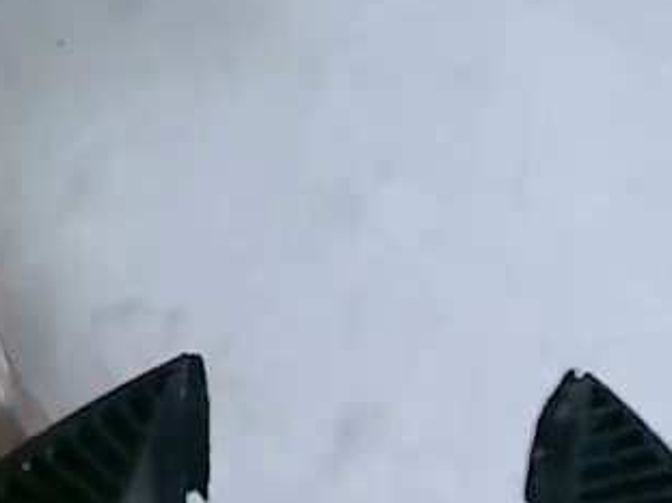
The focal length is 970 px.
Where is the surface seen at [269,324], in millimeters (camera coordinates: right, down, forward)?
(-14, 15, 199)

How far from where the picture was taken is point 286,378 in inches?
7.89

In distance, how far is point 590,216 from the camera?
219mm

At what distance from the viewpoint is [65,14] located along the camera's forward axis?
18.4 centimetres

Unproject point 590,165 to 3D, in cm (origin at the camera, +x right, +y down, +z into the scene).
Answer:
(5.5, -1.9, 21.9)

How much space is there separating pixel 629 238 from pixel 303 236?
7.4 centimetres

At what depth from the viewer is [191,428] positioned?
0.425 feet

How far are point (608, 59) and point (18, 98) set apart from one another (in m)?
0.126

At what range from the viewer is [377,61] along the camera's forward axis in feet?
0.668

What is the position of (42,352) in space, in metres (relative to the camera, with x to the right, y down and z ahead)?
(-0.057, 0.020, 0.186)

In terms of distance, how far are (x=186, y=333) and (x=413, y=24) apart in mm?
80

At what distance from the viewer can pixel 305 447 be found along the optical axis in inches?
7.96

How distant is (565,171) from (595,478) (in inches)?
4.74

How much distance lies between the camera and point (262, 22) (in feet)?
0.643

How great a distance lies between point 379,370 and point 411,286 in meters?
0.019

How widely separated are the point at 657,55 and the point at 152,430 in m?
0.155

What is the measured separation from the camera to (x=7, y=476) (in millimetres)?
103

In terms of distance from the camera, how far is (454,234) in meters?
0.210
